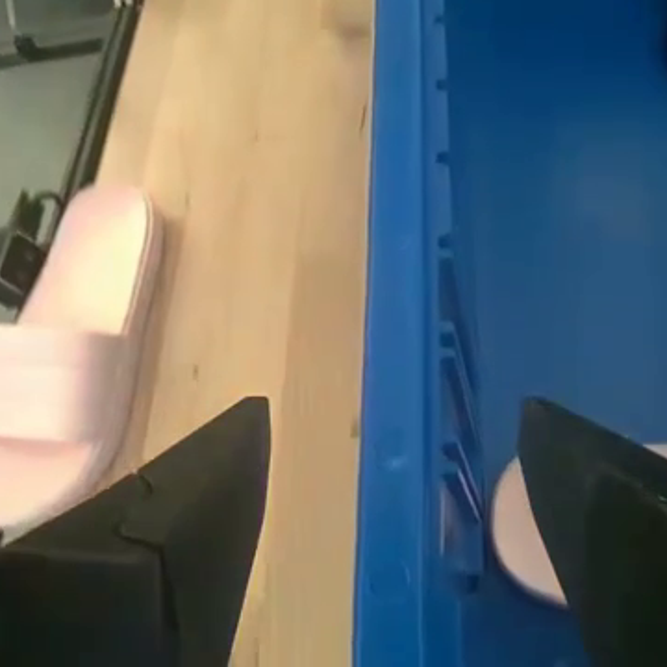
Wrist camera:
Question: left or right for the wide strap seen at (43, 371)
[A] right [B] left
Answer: B

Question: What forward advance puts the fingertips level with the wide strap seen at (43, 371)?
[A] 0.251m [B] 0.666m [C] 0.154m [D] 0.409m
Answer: A

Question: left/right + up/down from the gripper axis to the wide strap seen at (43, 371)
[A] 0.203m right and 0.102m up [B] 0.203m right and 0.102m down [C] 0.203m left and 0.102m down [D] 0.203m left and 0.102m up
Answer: C

